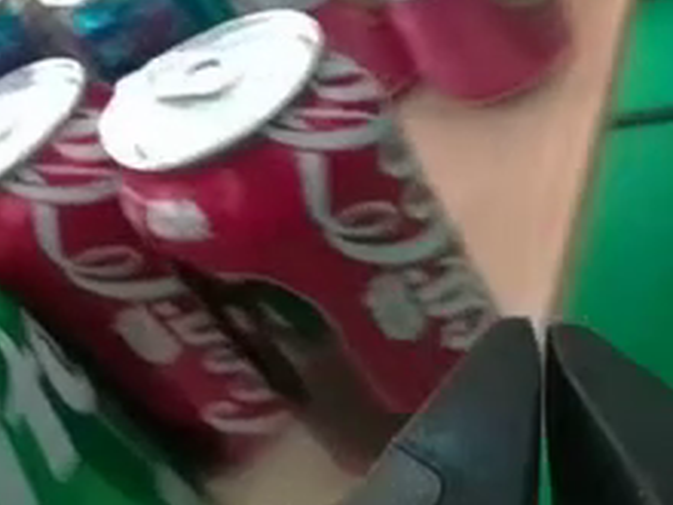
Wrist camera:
If you measured from the camera, would the surface at (353, 71) or the surface at (616, 145) be closer? Return JSON. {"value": "surface at (353, 71)"}
If you measured from the camera, would the surface at (561, 47) or the surface at (442, 332) be closer? Return JSON. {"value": "surface at (442, 332)"}
If you measured from the camera, would the surface at (451, 426) or the surface at (197, 130) be closer? Return JSON. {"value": "surface at (451, 426)"}
What's the range from the camera to the surface at (264, 374) (cm)? No need to be exact. Return JSON. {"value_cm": 26}
Can you estimate how far the surface at (451, 426) is from the surface at (616, 145) (cm)? No need to be exact. Return JSON. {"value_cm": 51}
